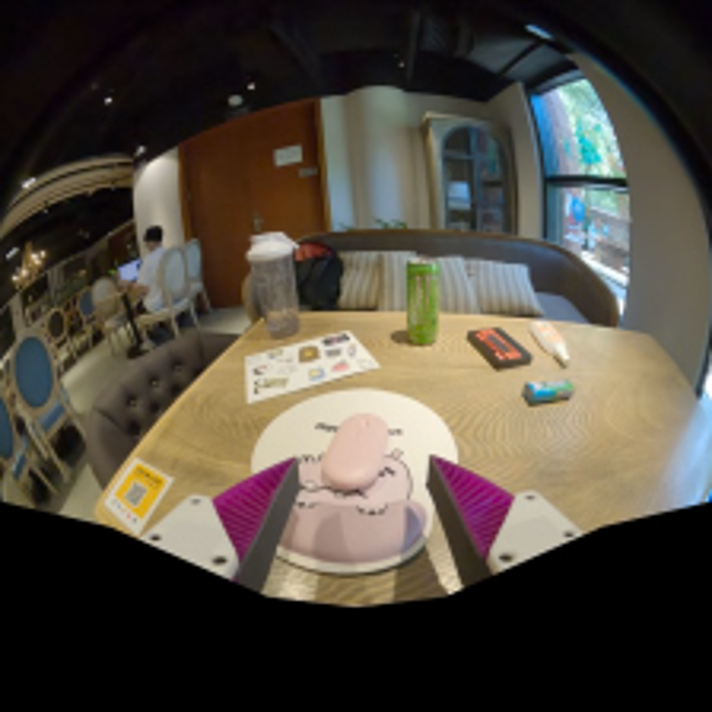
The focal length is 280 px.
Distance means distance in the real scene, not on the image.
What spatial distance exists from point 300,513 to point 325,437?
4.43 inches

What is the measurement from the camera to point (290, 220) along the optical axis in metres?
2.762

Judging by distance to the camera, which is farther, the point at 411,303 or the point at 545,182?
the point at 545,182

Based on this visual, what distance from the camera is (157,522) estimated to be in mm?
200

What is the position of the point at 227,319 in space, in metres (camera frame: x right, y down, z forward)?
(-1.460, -0.405, 2.892)

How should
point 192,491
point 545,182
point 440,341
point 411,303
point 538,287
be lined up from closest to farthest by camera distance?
point 192,491, point 411,303, point 440,341, point 538,287, point 545,182

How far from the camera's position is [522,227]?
77.73 inches

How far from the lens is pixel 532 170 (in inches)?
61.24

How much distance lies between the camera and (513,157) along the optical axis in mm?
1736

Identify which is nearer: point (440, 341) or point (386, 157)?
point (440, 341)

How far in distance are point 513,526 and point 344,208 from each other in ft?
9.640

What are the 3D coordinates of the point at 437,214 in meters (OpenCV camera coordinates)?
(0.731, -1.277, 2.223)

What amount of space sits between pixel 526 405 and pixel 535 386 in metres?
0.029

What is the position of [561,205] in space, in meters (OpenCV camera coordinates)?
(1.606, -1.180, 1.462)

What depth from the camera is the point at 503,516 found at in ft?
0.266

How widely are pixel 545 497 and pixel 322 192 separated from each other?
9.814 ft

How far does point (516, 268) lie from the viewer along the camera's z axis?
46.46 inches

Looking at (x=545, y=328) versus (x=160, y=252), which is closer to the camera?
(x=545, y=328)

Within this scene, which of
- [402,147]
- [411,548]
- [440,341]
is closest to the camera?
[411,548]

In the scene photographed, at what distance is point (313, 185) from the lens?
2569mm

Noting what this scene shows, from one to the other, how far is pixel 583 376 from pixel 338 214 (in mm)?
2739

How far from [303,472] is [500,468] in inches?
8.29

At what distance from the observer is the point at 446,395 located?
36.6 centimetres
